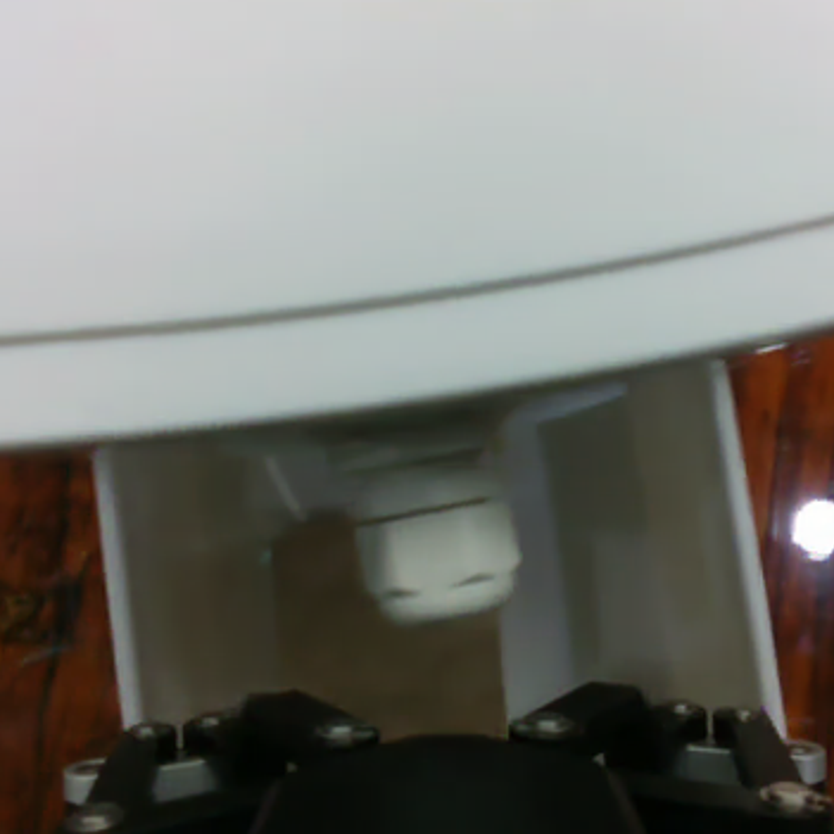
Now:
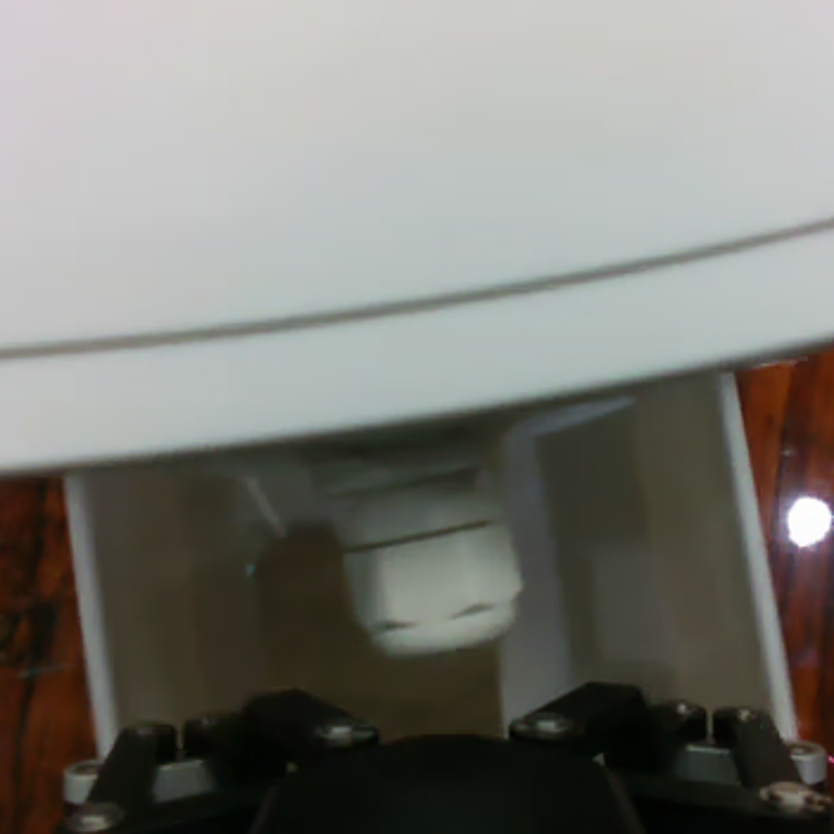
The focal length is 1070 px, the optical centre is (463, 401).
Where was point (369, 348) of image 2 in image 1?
[379, 335]
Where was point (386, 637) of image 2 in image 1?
[393, 605]
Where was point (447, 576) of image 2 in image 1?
[449, 547]
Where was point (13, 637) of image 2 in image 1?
[37, 616]
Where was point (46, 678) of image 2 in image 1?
[69, 655]
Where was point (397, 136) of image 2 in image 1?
[406, 143]
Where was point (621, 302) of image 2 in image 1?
[608, 296]
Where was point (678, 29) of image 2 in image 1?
[663, 47]
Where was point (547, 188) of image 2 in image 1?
[542, 192]
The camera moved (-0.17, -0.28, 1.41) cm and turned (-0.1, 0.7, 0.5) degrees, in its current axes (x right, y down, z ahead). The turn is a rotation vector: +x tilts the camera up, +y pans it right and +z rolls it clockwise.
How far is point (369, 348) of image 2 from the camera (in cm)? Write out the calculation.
Same point in image 1: (379, 335)
Lens distortion: small
Corrected for the turn = (379, 335) rotated by (0.1, -0.7, -0.5) degrees = (365, 334)
Shift in y = 334 - 348 = -14 px
Pixels from centre = 334 - 401 = -67 px
Depth = (focal length * move down - pixels from centre * move ahead) / shift = (1070 * (-0.28) - (-67) * 1.41) / (-14) = (-299.6 - (-94.47)) / (-14) = -205.13 / (-14) = 14.7 cm
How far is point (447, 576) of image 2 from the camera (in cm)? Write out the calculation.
Same point in image 1: (449, 547)
Lens distortion: small
Corrected for the turn = (449, 547) rotated by (0.1, -0.7, -0.5) degrees = (437, 545)
Shift in y = 545 - 576 = -31 px
Pixels from centre = 545 - 401 = 144 px
Depth = (focal length * move down - pixels from centre * move ahead) / shift = (1070 * (-0.28) - 144 * 1.41) / (-31) = (-299.6 - 203.04) / (-31) = -502.64 / (-31) = 16.2 cm
